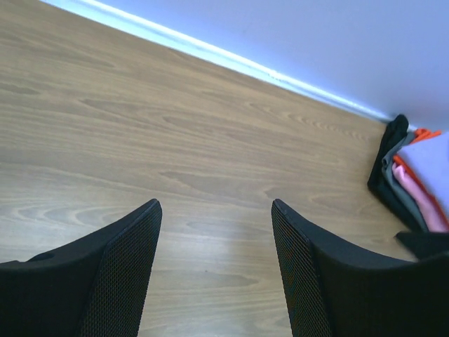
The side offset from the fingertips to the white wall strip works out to 17.7 centimetres left.
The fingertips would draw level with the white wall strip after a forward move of 40.7 centimetres.
